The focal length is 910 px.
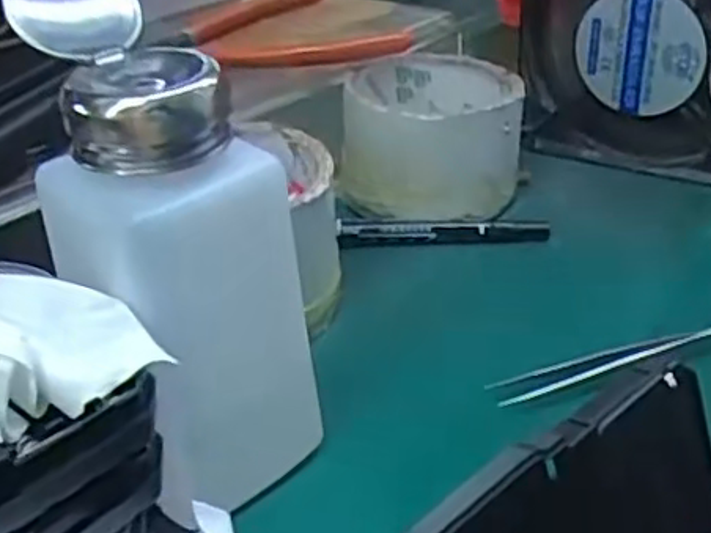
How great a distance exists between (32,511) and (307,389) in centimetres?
10.2

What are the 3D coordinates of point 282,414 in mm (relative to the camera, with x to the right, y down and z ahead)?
(-22, 44, 271)

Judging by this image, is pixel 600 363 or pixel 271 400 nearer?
pixel 271 400

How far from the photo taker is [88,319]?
220 millimetres

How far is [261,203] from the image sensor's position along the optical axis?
238 mm

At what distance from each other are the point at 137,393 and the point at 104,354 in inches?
0.53

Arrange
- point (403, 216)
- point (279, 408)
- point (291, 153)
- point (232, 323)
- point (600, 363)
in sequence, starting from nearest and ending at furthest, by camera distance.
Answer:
point (232, 323), point (279, 408), point (600, 363), point (291, 153), point (403, 216)

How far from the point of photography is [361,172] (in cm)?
40.3

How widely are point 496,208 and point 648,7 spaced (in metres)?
0.111

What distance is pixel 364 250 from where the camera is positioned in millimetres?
387

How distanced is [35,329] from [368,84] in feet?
0.849

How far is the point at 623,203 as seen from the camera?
0.420 m

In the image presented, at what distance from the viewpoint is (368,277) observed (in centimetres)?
37.3

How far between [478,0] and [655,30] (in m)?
0.415

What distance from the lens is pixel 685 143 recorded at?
0.429 meters

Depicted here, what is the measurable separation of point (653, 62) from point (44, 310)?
305 millimetres

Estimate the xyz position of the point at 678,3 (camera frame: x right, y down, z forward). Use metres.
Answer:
(0.141, -0.114, 0.394)

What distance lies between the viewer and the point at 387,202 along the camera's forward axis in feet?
1.313

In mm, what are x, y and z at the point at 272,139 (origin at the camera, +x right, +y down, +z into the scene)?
(-32, -50, 359)

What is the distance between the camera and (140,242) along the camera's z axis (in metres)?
0.214

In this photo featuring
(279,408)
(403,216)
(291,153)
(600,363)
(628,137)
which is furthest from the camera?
(628,137)

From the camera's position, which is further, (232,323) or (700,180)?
(700,180)
